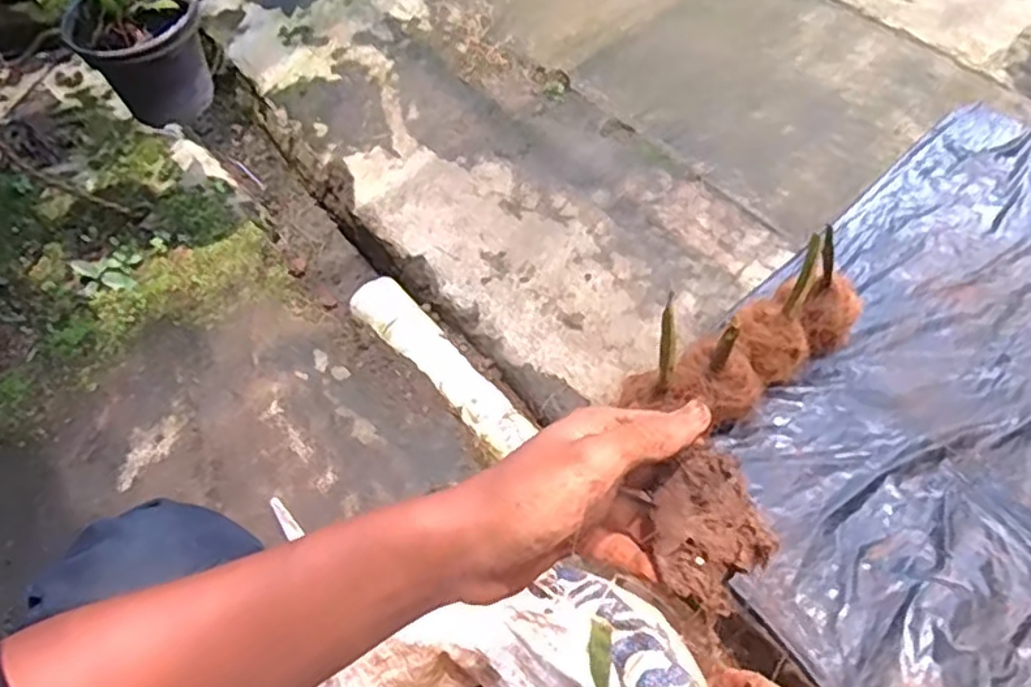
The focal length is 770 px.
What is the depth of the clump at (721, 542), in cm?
36.3
